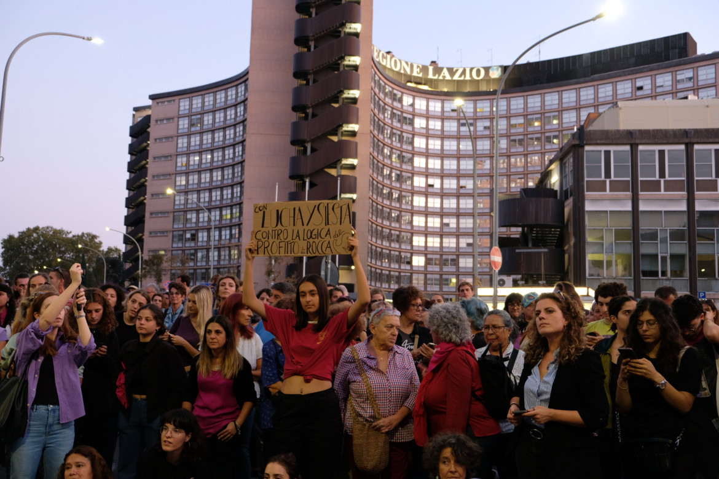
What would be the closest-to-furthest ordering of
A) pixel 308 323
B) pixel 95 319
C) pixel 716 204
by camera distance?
pixel 308 323
pixel 95 319
pixel 716 204

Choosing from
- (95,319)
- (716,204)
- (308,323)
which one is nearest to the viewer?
(308,323)

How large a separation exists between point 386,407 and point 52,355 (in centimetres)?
323

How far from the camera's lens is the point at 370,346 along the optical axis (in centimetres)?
704

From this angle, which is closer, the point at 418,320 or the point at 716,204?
the point at 418,320

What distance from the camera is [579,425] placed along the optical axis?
5.12m

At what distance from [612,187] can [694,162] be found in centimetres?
488

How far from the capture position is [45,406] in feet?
21.3

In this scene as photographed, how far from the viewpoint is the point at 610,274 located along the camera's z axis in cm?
4169

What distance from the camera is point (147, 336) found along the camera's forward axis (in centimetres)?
771

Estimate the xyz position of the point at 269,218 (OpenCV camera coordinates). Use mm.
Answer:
(-1022, -241, 7895)

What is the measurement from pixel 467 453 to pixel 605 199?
38.6 metres

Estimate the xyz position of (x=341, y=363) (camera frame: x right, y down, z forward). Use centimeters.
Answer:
(-18, 125, 700)

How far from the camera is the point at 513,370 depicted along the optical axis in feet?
20.7

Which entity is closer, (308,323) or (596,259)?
(308,323)

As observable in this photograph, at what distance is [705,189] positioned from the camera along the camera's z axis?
1622 inches

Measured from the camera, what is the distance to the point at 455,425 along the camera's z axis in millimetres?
6273

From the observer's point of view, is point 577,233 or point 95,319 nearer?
point 95,319

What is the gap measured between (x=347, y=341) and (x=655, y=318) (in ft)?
9.33

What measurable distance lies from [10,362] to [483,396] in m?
4.52

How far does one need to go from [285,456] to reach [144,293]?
12.8 ft

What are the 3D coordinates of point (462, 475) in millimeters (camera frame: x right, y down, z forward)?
(848, 1946, 5727)

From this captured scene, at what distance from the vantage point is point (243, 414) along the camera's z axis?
7.17m
